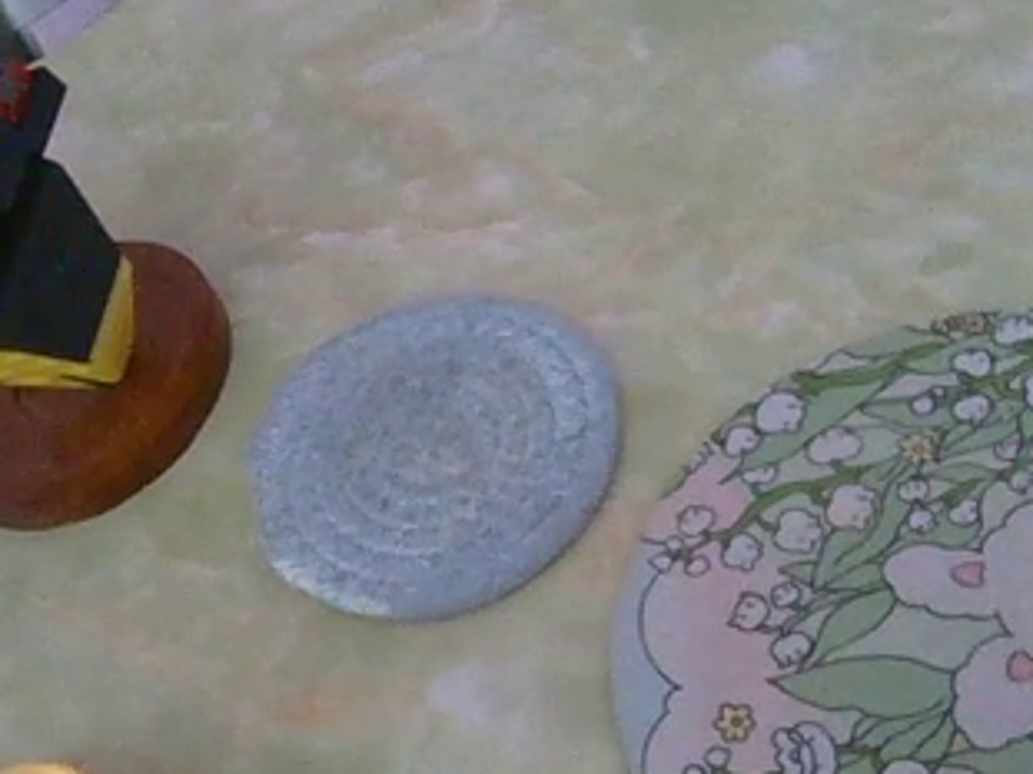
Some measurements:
Q1. What vertical direction in the picture is the grey woven coaster located at (433, 456) from the round teal bear-print coaster located at (1031, 626), up or down?
A1. up

Q2. To reach the brown wooden coaster located at (34, 456) in this image, which way should the round teal bear-print coaster located at (1031, 626) go vertically?
A2. up

Q3. From the camera's view, to reach the brown wooden coaster located at (34, 456), which way must the grey woven coaster located at (433, 456) travel horizontally?
A3. left

Q4. If the gripper fingers can only open to 200 mm, is the grey woven coaster located at (433, 456) too wide to fit between them?
A4. no

Q5. Horizontal direction for moving the round teal bear-print coaster located at (1031, 626) to the brown wooden coaster located at (34, 456)? (left/right)
A5. left

